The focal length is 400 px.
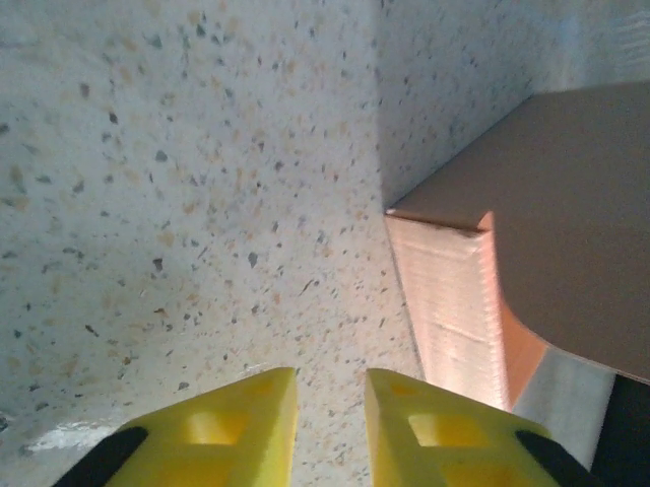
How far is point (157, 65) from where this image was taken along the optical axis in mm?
91

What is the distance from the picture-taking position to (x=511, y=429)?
0.063 meters

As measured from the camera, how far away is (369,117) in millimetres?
141

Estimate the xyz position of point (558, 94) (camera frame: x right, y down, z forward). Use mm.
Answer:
(128, -81, 215)

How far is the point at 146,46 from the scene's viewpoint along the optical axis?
0.088m

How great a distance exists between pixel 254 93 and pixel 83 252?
0.059 metres

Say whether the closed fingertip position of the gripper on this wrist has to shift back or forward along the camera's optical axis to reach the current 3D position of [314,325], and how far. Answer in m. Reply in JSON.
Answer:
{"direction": "forward", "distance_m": 0.047}

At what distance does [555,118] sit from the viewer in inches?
7.32

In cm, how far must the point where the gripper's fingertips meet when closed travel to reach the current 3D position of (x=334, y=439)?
8.0

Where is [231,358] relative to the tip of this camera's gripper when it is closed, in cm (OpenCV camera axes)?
(-2.9, 0.0, 2.5)

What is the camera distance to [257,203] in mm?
115

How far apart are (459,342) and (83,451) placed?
132mm

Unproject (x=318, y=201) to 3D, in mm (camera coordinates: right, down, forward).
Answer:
(-2, -14, 131)

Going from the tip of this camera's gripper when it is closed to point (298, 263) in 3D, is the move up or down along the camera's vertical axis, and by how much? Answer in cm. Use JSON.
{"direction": "up", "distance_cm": 2.8}

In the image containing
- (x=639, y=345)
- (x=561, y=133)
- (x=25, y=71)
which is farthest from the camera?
(x=561, y=133)

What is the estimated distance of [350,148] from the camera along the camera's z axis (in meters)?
0.138

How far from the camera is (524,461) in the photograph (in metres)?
0.055

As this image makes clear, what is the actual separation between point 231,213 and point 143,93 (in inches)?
1.43

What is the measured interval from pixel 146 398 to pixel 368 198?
96 mm

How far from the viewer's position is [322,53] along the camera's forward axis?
12.2cm

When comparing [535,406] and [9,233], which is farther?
[535,406]

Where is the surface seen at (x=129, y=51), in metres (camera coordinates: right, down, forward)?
(-0.043, -0.042, 0.086)

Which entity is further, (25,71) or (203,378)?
(203,378)

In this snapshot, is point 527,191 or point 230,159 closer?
point 230,159

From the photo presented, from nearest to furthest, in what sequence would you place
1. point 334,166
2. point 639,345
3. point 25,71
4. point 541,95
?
point 25,71 < point 639,345 < point 334,166 < point 541,95

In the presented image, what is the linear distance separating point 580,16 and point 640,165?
20.0 cm
